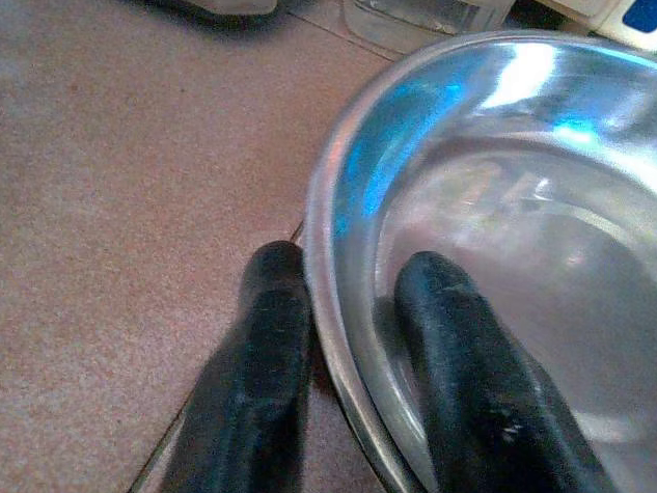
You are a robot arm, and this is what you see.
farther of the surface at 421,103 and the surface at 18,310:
The surface at 421,103.
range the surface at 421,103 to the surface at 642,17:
7 in.
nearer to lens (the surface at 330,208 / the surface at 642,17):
The surface at 330,208.
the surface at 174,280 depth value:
4 in.
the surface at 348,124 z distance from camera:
4 in.
